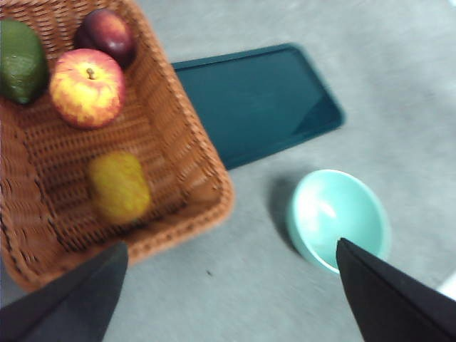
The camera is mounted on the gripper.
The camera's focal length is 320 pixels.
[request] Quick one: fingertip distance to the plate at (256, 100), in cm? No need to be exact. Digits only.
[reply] 36
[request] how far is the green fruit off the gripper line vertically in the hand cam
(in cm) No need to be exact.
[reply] 6 up
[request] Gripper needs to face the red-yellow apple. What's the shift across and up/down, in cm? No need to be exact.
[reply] 13 left and 4 up
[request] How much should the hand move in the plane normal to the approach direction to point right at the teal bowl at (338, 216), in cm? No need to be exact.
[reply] 14 right and 13 down
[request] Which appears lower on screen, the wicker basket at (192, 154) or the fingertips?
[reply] the fingertips
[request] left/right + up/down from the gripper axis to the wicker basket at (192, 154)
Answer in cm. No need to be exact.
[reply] 5 left and 3 down
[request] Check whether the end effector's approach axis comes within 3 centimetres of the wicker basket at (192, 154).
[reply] no
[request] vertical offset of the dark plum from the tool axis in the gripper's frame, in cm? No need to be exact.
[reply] 9 up
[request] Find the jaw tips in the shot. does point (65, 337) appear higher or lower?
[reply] lower
